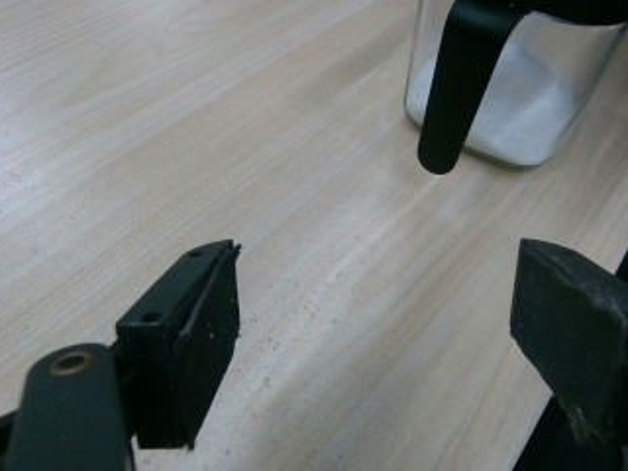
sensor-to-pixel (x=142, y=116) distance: 210 mm.
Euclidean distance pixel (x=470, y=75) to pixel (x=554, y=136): 60 mm.
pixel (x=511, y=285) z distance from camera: 150 mm.
